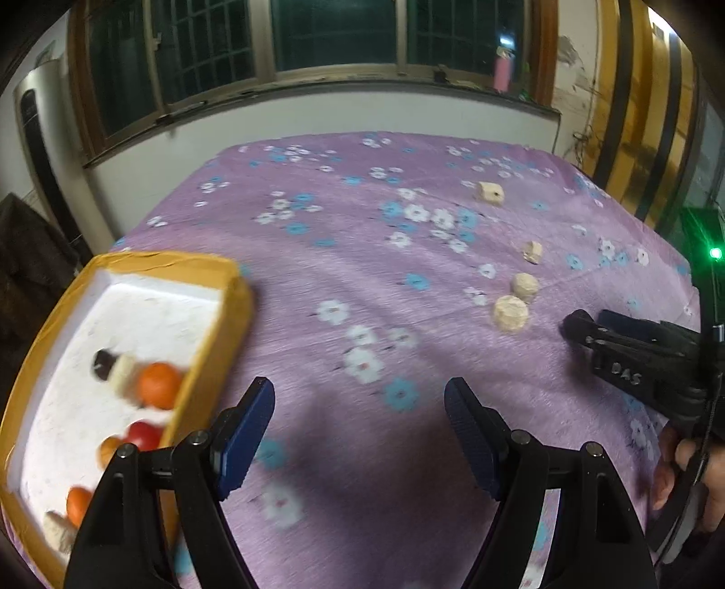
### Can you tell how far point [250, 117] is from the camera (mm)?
943

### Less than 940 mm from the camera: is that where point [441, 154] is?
Yes

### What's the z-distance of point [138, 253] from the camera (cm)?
19.7

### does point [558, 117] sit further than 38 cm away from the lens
Yes

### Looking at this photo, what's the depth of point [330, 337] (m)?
0.185

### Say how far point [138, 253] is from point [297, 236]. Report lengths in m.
0.160

